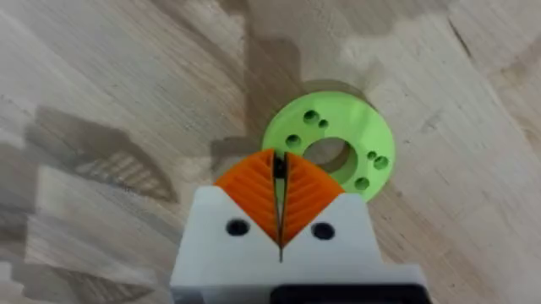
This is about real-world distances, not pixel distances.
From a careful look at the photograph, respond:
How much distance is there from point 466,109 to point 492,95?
0.019 metres

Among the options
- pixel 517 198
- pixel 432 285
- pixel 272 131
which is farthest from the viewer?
pixel 432 285

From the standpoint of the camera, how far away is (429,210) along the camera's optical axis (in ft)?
0.824

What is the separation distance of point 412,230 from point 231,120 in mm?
177

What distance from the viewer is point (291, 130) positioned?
0.208 metres

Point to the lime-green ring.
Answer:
(333, 152)

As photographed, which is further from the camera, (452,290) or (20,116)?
(452,290)

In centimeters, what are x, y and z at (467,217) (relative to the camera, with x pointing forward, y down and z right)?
(25.6, 5.8, 16.0)

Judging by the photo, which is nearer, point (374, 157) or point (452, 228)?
point (374, 157)

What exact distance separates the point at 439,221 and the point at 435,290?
83mm

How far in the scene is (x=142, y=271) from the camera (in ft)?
0.862

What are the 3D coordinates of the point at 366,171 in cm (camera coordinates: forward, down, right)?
(21.8, 1.7, 6.5)

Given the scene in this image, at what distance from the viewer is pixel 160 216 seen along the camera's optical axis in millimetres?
239

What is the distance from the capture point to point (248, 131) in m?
0.213

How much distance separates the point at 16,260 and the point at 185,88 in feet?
0.681

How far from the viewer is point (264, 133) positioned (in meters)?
0.214

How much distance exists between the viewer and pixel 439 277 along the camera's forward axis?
0.285 m

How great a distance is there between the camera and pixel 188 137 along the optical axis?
213 millimetres
